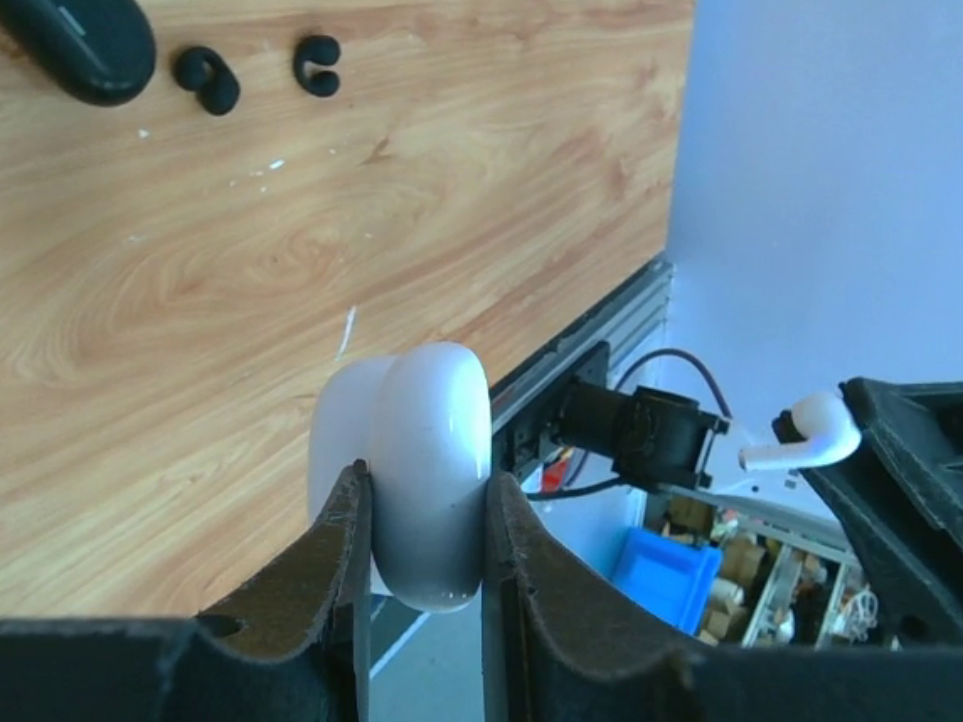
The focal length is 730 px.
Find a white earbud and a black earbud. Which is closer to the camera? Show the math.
White earbud: at (822, 418), depth ≈ 18.9 cm
Black earbud: at (315, 51), depth ≈ 32.5 cm
Comparison: 18.9 < 32.5
Closer: white earbud
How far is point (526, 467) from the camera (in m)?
0.665
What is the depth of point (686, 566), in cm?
101.9
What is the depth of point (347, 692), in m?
0.084
